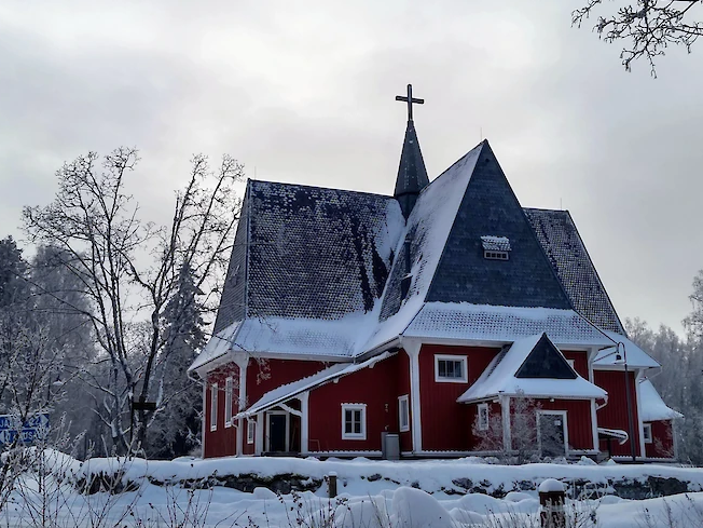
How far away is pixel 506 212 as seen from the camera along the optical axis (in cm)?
2866

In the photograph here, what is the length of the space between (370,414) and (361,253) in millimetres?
6955

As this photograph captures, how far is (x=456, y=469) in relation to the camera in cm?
1508

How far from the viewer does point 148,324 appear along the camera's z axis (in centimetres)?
2561

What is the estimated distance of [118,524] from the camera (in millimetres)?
5946

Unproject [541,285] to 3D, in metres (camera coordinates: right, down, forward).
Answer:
(6.29, 0.71, 27.58)

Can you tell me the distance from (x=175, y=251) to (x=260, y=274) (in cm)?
521

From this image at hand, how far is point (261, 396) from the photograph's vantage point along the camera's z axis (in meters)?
27.3

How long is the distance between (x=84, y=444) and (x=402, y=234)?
2359 centimetres

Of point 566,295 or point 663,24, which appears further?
point 566,295

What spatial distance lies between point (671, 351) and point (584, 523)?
7477cm

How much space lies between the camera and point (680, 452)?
50301 millimetres

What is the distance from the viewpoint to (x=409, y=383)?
84.4ft

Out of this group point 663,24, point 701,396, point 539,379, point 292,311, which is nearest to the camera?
point 663,24

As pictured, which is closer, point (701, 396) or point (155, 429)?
point (155, 429)

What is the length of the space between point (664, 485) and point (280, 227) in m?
18.4

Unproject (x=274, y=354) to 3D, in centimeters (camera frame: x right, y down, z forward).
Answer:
(-251, 294, 2719)

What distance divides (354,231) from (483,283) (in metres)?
6.78

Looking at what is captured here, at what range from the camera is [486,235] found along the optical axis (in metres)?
27.8

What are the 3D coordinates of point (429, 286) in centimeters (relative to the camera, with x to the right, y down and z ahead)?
(245, 71, 2621)

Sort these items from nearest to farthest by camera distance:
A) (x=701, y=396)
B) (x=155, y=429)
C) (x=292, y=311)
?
(x=292, y=311) → (x=155, y=429) → (x=701, y=396)

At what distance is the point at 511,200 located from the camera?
29.0 metres

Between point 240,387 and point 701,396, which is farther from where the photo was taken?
point 701,396
